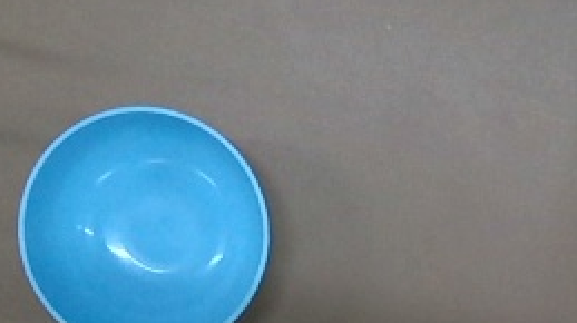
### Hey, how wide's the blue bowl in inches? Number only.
5

